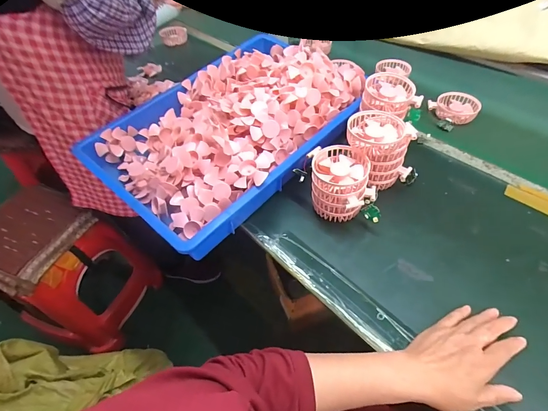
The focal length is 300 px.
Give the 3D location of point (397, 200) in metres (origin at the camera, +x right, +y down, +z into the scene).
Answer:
(0.227, -0.010, 0.547)

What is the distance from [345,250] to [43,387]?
72.3 centimetres

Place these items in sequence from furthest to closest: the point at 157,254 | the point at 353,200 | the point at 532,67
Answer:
the point at 157,254
the point at 532,67
the point at 353,200

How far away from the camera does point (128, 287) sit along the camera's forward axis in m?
1.04

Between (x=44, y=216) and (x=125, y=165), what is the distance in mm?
422

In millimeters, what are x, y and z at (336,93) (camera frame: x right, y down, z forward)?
(126, -227, 604)

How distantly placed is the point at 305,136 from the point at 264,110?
0.10 m

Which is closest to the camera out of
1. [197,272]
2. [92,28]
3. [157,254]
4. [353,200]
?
[353,200]

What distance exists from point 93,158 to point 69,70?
18.5 cm

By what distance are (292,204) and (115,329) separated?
857mm

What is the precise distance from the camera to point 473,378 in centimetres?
33.8

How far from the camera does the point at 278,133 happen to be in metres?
0.54

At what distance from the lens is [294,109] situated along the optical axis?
58.1cm

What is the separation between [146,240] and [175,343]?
0.43 meters

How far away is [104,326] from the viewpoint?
993mm

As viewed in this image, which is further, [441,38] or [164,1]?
[164,1]

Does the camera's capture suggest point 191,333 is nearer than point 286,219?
No

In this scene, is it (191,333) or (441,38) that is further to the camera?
(191,333)

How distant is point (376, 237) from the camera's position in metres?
0.50

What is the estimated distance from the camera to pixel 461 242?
1.580 feet

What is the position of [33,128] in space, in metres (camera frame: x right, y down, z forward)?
(-0.508, -0.162, 0.628)

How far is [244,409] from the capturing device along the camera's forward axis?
24.4cm

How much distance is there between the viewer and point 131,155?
2.060 ft
